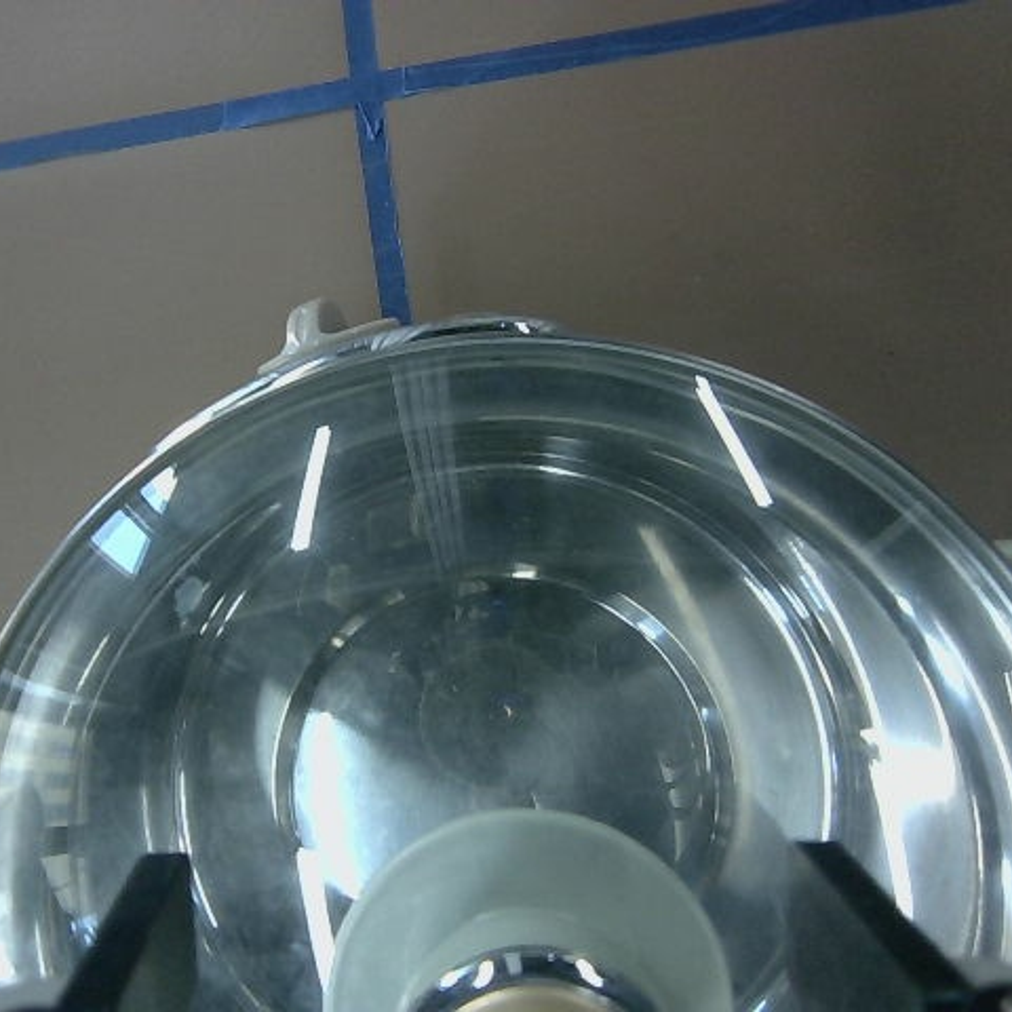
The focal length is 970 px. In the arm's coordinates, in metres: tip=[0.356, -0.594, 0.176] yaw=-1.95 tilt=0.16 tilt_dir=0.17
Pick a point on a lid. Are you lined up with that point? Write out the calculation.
Lid: at (435, 580)
Where the gripper would land: (483, 865)
Error right in the image ~ -0.015 m
Error up in the image ~ 0.043 m
Image right, in the arm's axes = (cos(yaw), sin(yaw)) = (cos(-1.95), sin(-1.95)) = (-0.370, -0.929)
Image up, in the arm's axes = (-sin(yaw), cos(yaw)) = (0.929, -0.370)
Move = error right * image right + error up * image up = -0.015 * (-0.370, -0.929) + 0.043 * (0.929, -0.370) = (0.045, -0.002) m
Goal = tip + move = (0.356, -0.594) + (0.045, -0.002) = (0.401, -0.596) m
Length of the move = sqrt(0.045**2 + (-0.002)**2) = 0.045 m
Lined up (within 0.02 m)? 0.045 >= 0.02, so no
